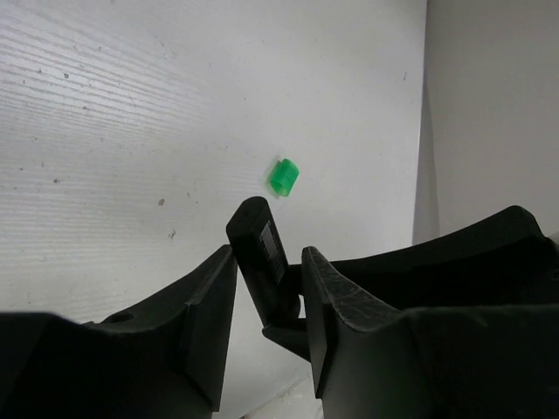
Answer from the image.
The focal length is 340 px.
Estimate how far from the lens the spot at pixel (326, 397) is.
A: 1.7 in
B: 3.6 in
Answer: B
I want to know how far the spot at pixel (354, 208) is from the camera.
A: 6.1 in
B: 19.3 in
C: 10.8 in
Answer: B
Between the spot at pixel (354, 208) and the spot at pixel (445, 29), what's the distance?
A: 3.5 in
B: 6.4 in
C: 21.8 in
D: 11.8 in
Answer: C
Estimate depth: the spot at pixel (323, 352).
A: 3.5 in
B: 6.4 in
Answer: A
